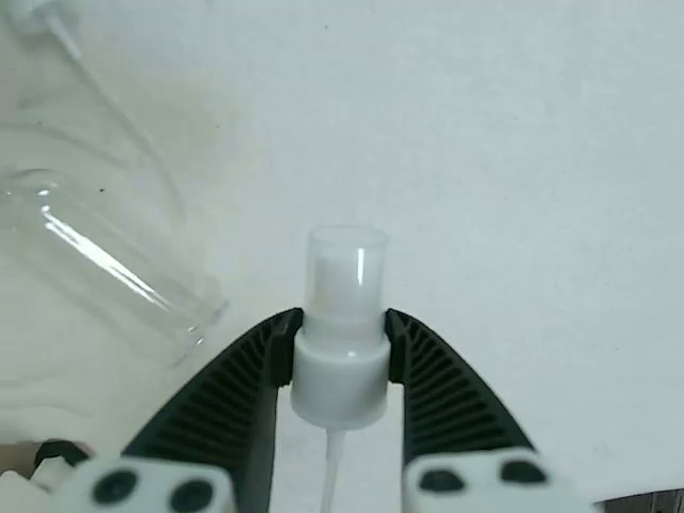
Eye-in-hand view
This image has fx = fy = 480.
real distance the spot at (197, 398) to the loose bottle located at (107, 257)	156mm
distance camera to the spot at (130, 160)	212mm
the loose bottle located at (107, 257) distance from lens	225mm
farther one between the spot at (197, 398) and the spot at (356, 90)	the spot at (356, 90)
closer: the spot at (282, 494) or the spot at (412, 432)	the spot at (412, 432)
